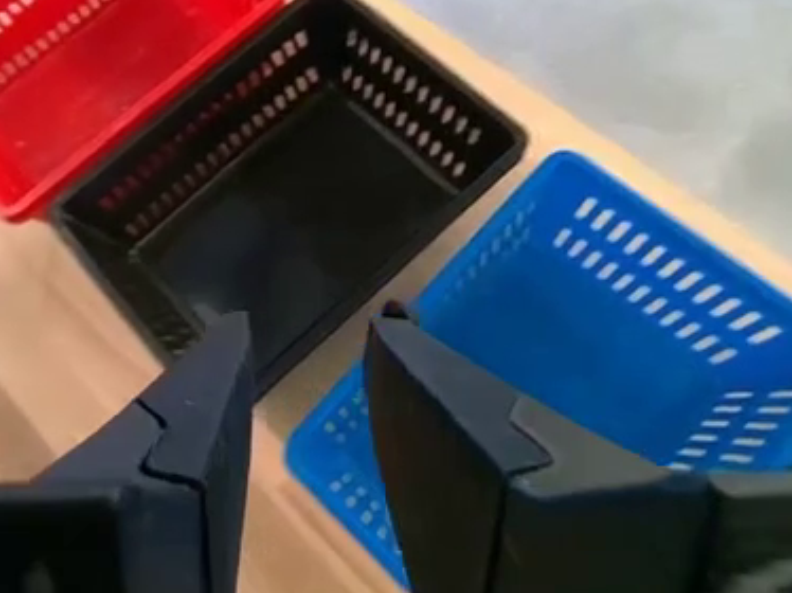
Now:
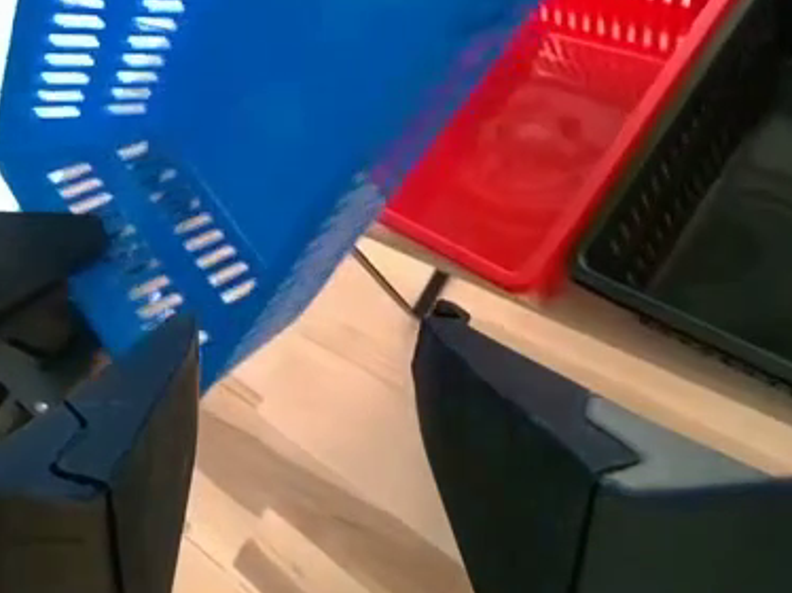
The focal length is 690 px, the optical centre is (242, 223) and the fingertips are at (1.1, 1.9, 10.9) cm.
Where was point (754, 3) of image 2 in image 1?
[285, 22]
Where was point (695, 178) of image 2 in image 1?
[210, 156]
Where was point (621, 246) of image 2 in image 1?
[112, 204]
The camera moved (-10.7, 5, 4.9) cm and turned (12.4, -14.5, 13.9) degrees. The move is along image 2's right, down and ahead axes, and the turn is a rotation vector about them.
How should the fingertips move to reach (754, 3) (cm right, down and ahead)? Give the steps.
Same point in image 1: (285, 22)
Lens distortion: small
With the camera's turn undone = (285, 22) rotated by (-12.4, 14.5, -13.9) degrees = (428, 146)
Shift in x = 428 − 754 = -326 px
Pixels from centre = 428 − 242 = 186 px
Depth = (focal length × move right − pixels from centre × move ahead) / shift = (690 × (-10.7) − 186 × 4.9) / (-326) = (-7383 − 911.4) / (-326) = -8294.4 / (-326) = 25.4 cm
Right of the camera ≈ 19.2 cm
Down from the camera ≈ -8.2 cm
Offset = (right, down, depth) − fingertips = (19.2, -8.2, 25.4) − (1.1, 1.9, 10.9) = (18.1, -10.1, 14.5) cm
Between the fingers? no
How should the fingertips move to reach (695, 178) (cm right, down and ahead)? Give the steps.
Same point in image 1: (210, 156)
Lens distortion: small
With the camera's turn undone = (210, 156) rotated by (-12.4, 14.5, -13.9) degrees = (389, 294)
Shift in x = 389 − 695 = -306 px
Pixels from centre = 389 − 242 = 147 px
Depth = (focal length × move right − pixels from centre × move ahead) / shift = (690 × (-10.7) − 147 × 4.9) / (-306) = (-7383 − 720.3) / (-306) = -8103.3 / (-306) = 26.5 cm
Right of the camera ≈ 17.6 cm
Down from the camera ≈ -1.7 cm
Offset = (right, down, depth) − fingertips = (17.6, -1.7, 26.5) − (1.1, 1.9, 10.9) = (16.5, -3.6, 15.6) cm
Between the fingers? no
